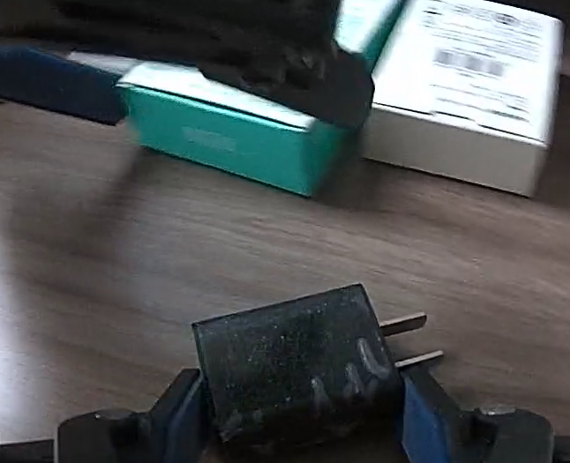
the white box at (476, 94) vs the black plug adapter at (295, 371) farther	the white box
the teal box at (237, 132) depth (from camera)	20.0 cm
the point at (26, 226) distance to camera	21.6 cm
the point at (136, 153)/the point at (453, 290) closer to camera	the point at (453, 290)
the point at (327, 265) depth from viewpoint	19.5 cm
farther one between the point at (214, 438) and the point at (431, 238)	the point at (431, 238)
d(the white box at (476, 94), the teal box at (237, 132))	7.6 cm
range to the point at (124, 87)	20.9 cm
